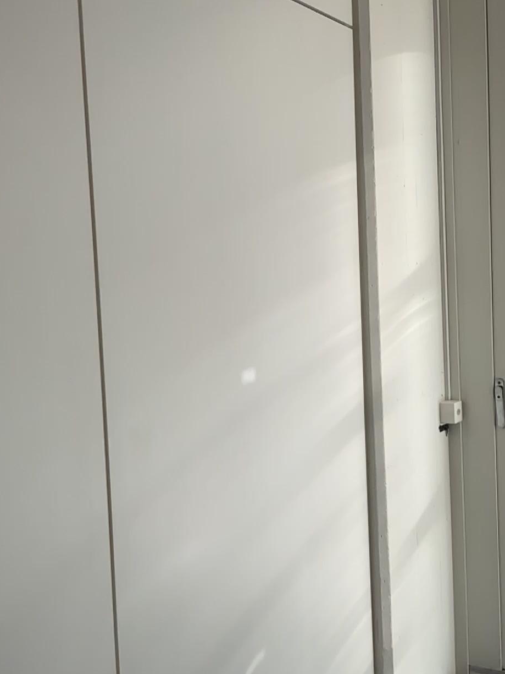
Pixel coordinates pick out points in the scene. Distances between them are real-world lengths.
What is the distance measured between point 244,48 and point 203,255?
52 centimetres

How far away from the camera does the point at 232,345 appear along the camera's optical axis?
2028mm

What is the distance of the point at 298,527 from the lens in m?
2.29

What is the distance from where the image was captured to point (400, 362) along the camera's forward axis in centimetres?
274

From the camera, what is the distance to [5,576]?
1450 millimetres

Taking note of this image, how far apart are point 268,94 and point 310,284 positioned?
0.50m

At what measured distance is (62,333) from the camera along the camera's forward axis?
1.57m

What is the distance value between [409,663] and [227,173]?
169 centimetres

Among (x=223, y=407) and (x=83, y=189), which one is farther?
(x=223, y=407)

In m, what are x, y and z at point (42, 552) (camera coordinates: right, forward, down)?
(-0.36, 1.52, 0.37)

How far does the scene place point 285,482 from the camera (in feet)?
7.33

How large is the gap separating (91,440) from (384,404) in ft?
4.07

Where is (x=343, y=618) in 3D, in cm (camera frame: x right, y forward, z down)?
(26, 251, 81)

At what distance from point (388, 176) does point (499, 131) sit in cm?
49

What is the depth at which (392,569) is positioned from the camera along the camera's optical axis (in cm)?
268

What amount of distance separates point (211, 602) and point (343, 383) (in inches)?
31.7

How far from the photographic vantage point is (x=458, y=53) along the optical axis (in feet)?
9.54

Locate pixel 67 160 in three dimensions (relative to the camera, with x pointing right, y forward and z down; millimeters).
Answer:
(-329, 1570, -313)

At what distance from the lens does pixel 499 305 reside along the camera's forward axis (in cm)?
292
